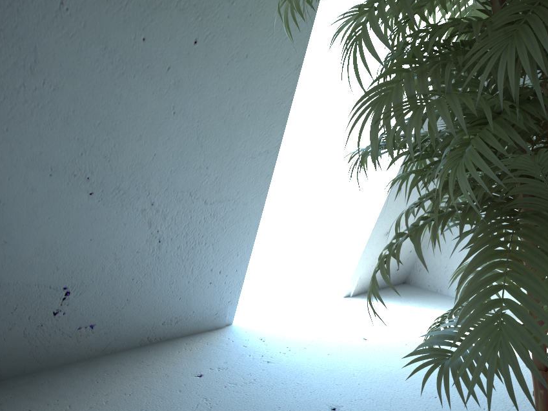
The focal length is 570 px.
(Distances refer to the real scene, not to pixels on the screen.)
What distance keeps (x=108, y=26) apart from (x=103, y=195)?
0.63 meters

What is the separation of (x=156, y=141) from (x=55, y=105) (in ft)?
1.19

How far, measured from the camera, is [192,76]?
181 cm

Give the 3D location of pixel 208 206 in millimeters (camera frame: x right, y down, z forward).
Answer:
(-256, 5, 2239)

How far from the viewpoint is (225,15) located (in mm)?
1714

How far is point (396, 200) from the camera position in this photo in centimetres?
278

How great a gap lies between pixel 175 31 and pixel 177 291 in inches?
48.6

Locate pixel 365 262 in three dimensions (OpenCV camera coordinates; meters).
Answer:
(0.48, 0.30, 3.04)

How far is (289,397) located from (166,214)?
80cm

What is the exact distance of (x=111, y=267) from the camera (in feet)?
7.32

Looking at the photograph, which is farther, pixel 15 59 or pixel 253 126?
pixel 253 126

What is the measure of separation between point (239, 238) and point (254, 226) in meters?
0.09

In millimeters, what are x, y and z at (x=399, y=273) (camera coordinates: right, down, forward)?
(712, 383, 3277)

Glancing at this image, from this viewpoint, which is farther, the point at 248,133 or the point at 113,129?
the point at 248,133

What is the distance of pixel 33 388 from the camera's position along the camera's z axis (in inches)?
90.2

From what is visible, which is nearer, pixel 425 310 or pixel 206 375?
pixel 206 375

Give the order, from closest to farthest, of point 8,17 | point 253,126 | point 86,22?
point 8,17, point 86,22, point 253,126

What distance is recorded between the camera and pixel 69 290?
2.21 meters

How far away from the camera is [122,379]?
2.31 metres

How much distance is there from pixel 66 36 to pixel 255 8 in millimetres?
569

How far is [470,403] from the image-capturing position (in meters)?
1.92

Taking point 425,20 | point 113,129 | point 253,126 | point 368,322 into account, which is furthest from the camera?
point 368,322

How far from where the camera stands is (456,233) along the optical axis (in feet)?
9.72
